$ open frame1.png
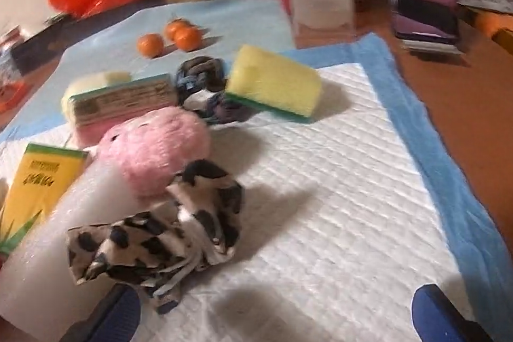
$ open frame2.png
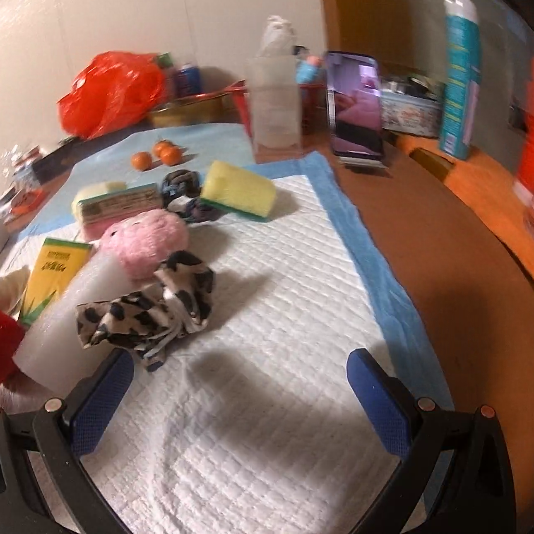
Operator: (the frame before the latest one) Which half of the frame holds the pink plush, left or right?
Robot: left
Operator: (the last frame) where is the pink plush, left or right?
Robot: left
